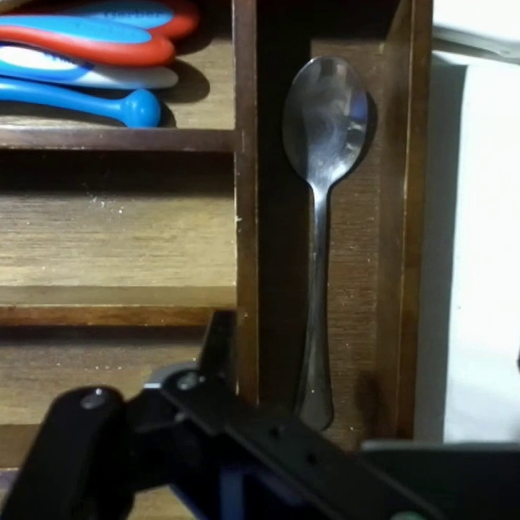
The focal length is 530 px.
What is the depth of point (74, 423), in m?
0.10
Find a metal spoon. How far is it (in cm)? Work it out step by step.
Position in the image: (326, 120)
Edge pixels: (327, 56), (327, 427)
Size in pixels = 427 - 56 = 371 px
Real size ≈ 18.2 cm
Distance from the camera = focal length · real size / size in pixels = 530 · 18.2 / 371 = 26.0 cm
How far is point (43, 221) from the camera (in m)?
0.25
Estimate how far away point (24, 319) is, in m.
0.22
